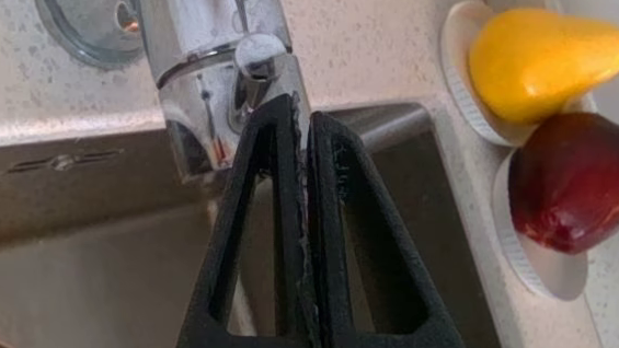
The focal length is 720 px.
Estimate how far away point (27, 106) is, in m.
0.233
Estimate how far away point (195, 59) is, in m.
0.214
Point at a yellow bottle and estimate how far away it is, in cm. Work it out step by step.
Position in the image: (543, 55)
Edges: (534, 9), (587, 90)
Size in the image = √((587 - 534)² + (90 - 9)²) = 97 px
Physical size ≈ 5.9 cm
Depth = focal length × physical size / size in the image = 720 × 5.9 / 97 = 43.8 cm
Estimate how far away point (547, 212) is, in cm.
42.2
